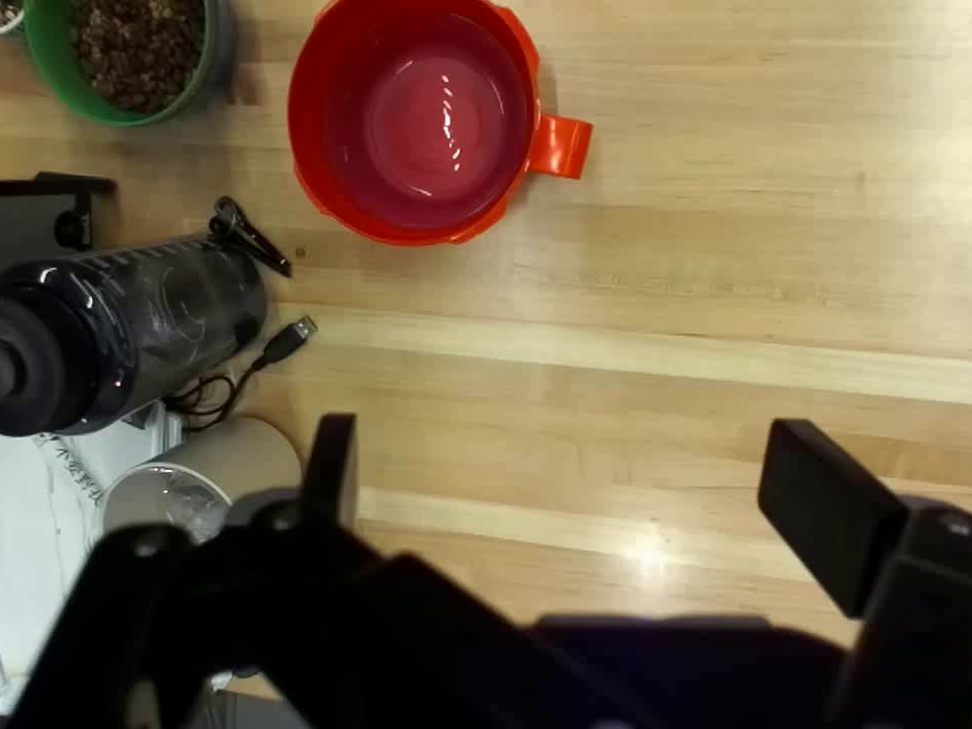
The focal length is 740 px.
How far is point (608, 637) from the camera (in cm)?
9.3
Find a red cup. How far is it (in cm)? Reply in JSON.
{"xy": [422, 130], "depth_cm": 47.0}
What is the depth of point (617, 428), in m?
0.498
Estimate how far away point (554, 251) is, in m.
0.477
